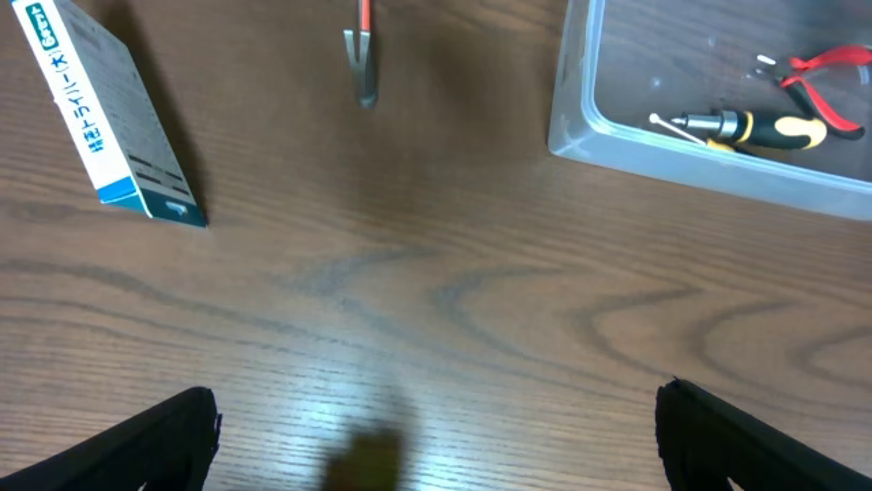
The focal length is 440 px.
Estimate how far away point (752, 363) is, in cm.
35.8
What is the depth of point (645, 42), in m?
0.367
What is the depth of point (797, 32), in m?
0.385
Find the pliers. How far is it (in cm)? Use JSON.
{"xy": [810, 104], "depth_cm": 37.5}
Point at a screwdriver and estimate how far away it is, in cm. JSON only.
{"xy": [773, 130], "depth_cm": 35.0}
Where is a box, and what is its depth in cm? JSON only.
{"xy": [83, 59], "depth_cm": 25.3}
